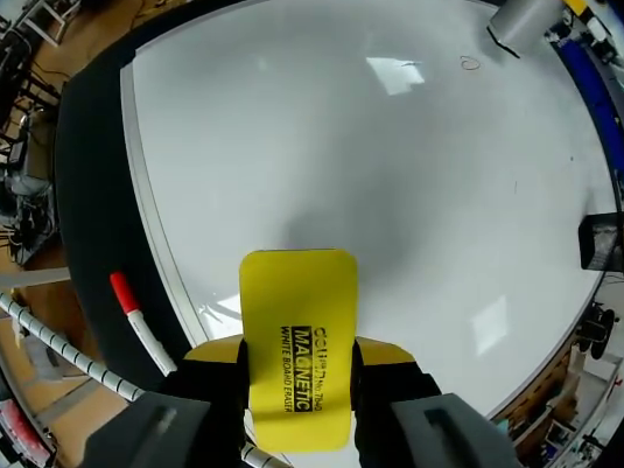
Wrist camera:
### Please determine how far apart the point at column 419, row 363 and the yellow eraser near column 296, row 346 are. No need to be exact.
About 15 centimeters.

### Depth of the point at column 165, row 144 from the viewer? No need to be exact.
About 17 centimeters.

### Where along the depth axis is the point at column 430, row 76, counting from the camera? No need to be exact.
About 19 centimeters.

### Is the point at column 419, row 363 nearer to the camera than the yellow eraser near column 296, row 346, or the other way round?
The yellow eraser near column 296, row 346.

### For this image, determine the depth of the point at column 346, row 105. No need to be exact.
About 18 centimeters.

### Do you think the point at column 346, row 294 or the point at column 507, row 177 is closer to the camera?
The point at column 346, row 294.

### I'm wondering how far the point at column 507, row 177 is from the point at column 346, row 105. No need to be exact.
About 18 centimeters.

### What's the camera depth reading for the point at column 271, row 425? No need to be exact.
About 8 centimeters.

